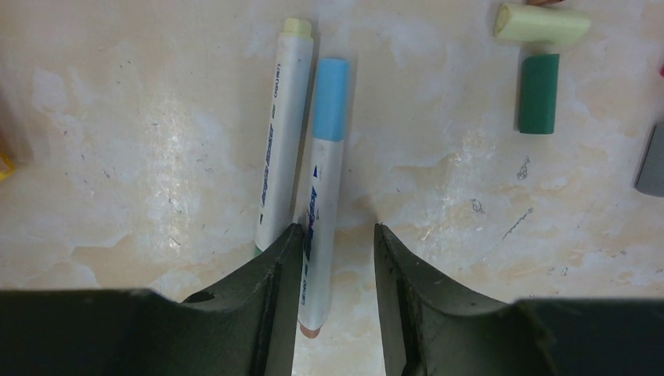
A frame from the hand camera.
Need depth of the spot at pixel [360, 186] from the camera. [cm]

approx. 14.8 cm

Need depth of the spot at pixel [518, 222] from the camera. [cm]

approx. 15.4 cm

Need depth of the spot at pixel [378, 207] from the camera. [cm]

approx. 15.1 cm

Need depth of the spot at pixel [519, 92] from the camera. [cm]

approx. 13.9 cm

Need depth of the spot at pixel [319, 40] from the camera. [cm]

approx. 13.2 cm

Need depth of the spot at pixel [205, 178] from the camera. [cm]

approx. 14.6 cm

